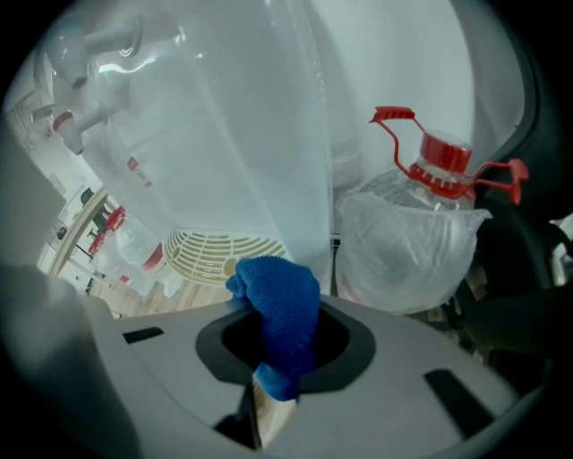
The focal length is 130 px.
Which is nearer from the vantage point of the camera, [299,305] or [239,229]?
[299,305]

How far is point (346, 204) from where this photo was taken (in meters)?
0.202

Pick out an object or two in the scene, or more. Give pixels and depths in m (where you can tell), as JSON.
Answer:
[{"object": "water dispenser", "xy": [225, 162]}, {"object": "cloth", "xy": [269, 286], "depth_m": 0.070}]

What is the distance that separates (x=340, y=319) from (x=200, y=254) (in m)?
0.160

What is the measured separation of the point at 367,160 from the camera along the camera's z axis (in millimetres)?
255

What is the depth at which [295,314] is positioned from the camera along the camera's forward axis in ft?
0.213

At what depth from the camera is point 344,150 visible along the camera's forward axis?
0.827 feet

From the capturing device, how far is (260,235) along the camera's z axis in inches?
5.47

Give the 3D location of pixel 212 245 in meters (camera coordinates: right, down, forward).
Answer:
(-0.089, 0.022, 0.149)

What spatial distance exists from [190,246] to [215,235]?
4.6 centimetres

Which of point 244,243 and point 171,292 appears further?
point 171,292

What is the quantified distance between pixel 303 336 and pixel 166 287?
3.165 feet

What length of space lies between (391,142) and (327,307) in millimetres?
322

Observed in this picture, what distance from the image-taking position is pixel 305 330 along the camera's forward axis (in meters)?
0.064

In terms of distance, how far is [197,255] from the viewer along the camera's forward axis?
0.488 feet

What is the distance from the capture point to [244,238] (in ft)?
0.462

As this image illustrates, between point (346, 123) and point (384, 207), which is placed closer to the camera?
point (384, 207)

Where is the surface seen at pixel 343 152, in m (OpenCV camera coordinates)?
(0.120, -0.158, 0.257)
